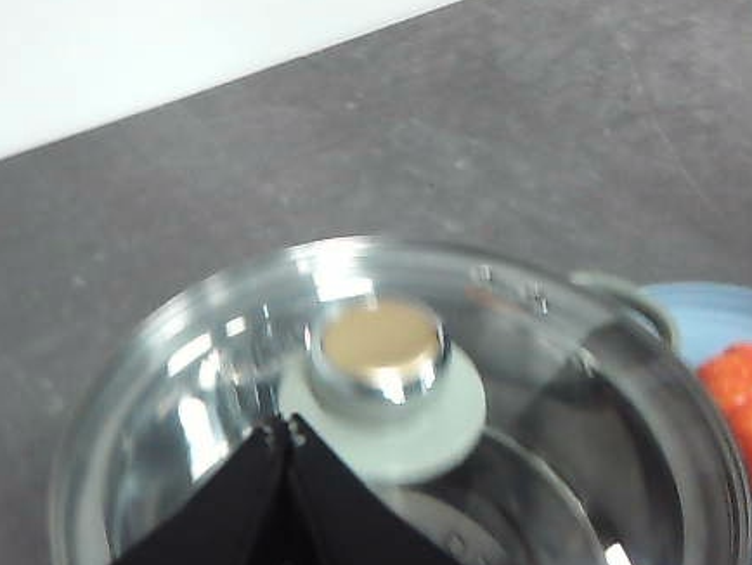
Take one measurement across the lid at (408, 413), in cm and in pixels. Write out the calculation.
Physical size ≈ 24.3 cm
Opposite edges: (83, 408), (719, 418)
Size in pixels = √((719 - 83)² + (418 - 408)²) = 636 px
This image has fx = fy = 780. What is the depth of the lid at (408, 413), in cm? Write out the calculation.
Depth = focal length × physical size / size in pixels = 780 × 24.3 / 636 = 29.8 cm
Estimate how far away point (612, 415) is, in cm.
32.3
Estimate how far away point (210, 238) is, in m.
0.633
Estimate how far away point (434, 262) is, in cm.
36.6
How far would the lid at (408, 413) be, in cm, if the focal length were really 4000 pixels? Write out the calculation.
Depth = focal length × physical size / size in pixels = 4000 × 24.3 / 636 = 152.8 cm
